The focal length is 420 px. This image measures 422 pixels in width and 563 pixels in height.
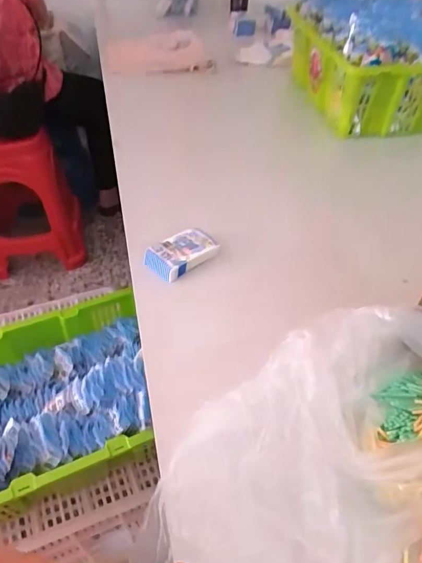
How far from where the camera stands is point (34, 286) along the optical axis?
149.2 cm

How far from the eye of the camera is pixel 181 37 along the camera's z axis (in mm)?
1169

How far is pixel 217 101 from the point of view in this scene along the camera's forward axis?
1.25 m

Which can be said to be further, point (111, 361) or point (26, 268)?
point (26, 268)

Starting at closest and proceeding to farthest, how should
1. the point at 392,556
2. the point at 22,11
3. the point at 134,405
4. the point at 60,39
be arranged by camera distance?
the point at 392,556 → the point at 134,405 → the point at 22,11 → the point at 60,39

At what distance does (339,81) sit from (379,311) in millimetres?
688

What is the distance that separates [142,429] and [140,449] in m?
0.11

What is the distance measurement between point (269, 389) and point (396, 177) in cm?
93.1

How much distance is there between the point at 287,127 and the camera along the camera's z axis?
1184mm

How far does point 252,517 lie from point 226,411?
117 millimetres

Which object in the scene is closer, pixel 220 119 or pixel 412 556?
pixel 412 556

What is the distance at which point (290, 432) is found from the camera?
0.42m

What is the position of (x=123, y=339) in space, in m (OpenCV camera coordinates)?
(-0.189, 0.129, 0.880)

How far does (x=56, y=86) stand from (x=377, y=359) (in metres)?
1.04

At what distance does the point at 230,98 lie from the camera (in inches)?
48.08

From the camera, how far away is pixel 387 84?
0.97m

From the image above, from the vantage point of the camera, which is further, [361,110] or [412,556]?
[361,110]

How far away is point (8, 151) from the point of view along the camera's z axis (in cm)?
122.4

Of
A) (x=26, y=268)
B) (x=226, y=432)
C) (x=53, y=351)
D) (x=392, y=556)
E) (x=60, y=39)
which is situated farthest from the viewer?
(x=26, y=268)

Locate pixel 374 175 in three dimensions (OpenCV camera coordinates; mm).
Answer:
(433, -273, 1159)

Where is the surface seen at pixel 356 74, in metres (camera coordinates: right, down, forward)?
(0.303, -0.426, 0.941)

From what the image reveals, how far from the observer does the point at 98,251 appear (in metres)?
1.64

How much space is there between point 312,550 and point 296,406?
0.443ft
